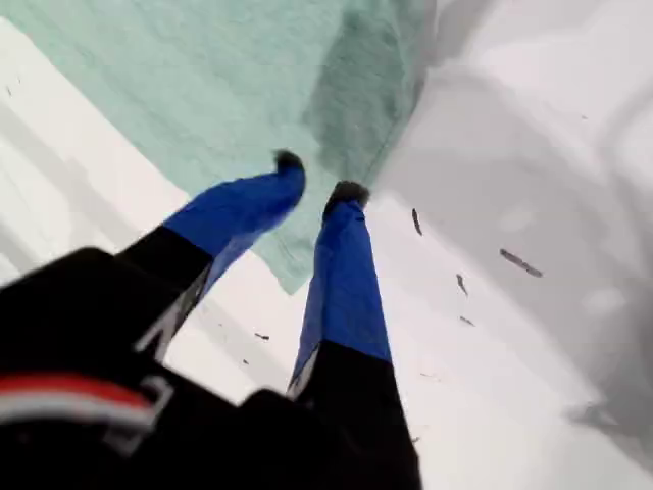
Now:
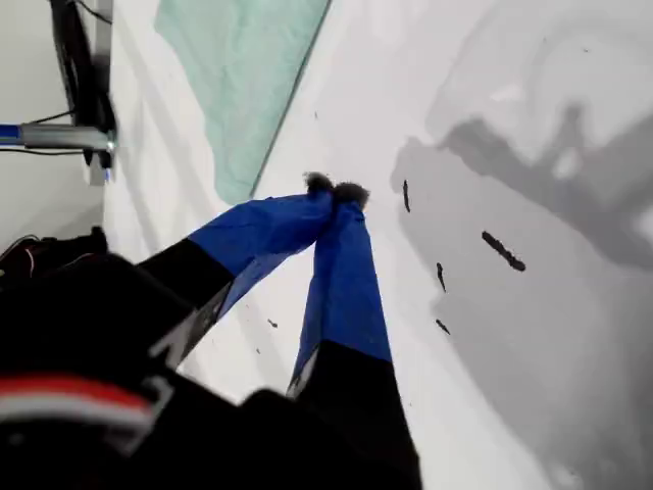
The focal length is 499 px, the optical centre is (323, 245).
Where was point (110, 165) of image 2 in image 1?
out of view
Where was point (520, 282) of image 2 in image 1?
[538, 288]
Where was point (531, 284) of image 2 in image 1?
[547, 289]
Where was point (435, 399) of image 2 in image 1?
[465, 376]
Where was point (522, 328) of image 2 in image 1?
[544, 316]
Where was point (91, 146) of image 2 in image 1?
out of view
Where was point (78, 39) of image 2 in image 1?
out of view
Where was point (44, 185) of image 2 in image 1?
out of view
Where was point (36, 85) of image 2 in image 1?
out of view
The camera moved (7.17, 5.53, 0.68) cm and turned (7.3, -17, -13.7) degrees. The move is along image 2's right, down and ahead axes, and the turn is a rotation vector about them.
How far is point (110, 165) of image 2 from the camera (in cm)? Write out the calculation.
Same point in image 1: out of view, so can't triangulate
Depth by eye ≈ 64.1 cm
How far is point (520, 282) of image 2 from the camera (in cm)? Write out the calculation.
Same point in image 1: (538, 288)
Lens distortion: small
With the camera's turn undone = (538, 288) rotated by (-7.3, 17, 13.7) degrees = (725, 451)
Disparity in x = 725 − 520 = 205 px
Pixels from centre = 725 − 323 = 402 px
Depth = (focal length × move right − pixels from centre × move ahead) / disparity = (499 × 7.17 − 402 × 0.68) / 205 = (3577.83 − 273.36) / 205 = 3304.47 / 205 = 16.1 cm
